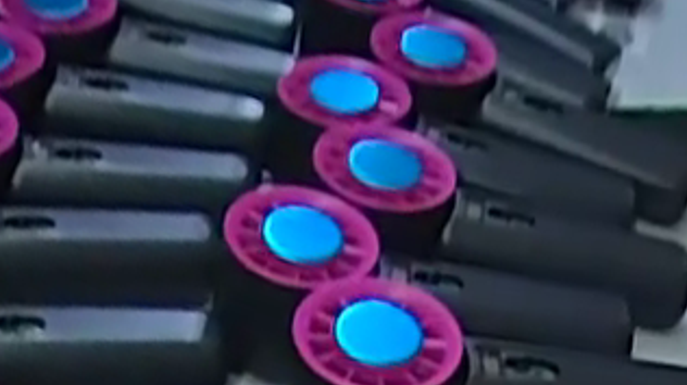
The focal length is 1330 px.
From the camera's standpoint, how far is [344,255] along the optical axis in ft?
1.58

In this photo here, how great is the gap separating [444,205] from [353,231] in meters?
0.04

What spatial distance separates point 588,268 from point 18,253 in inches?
8.68

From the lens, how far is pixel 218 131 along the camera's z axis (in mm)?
614

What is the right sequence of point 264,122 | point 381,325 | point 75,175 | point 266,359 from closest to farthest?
point 381,325, point 266,359, point 75,175, point 264,122

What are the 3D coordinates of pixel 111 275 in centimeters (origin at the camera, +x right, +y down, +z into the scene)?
(-9.0, 3.2, 51.3)

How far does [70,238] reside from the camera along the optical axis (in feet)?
1.66

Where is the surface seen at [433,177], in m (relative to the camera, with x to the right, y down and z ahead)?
(0.035, -0.006, 0.525)

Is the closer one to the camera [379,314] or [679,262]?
[379,314]

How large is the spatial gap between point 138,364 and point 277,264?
0.203ft

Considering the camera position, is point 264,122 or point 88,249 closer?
point 88,249

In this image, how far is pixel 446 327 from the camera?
1.479ft

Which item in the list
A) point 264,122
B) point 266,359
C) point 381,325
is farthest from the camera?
point 264,122

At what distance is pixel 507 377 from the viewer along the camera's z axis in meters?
0.46

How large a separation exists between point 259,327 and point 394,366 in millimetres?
67

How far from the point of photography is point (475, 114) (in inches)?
22.72

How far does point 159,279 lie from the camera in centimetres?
51.9

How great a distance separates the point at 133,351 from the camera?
1.545 ft

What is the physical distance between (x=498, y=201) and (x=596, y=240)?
0.138 feet

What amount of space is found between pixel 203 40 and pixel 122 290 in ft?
0.56

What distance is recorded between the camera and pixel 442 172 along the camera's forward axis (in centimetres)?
53.2

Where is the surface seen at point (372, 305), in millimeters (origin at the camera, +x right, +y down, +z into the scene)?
(10, 38, 452)
